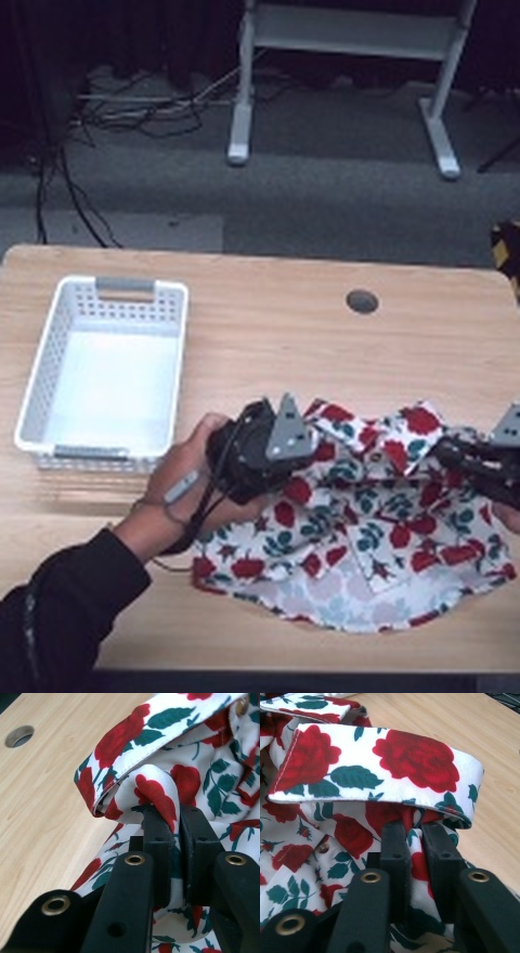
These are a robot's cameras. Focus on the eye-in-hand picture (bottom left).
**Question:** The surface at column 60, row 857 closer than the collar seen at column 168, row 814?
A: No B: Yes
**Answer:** A

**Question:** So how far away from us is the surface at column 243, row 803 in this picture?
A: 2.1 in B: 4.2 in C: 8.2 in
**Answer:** C

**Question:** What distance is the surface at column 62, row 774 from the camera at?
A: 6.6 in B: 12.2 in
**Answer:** B

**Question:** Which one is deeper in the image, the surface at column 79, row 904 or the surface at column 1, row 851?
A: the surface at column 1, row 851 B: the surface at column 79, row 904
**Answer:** A

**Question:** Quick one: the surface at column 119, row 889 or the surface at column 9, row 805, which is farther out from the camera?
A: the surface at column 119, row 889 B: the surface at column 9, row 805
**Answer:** B

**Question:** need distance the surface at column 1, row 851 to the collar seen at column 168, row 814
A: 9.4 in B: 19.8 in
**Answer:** A

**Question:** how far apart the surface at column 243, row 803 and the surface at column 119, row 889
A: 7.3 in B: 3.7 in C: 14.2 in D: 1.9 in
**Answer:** A

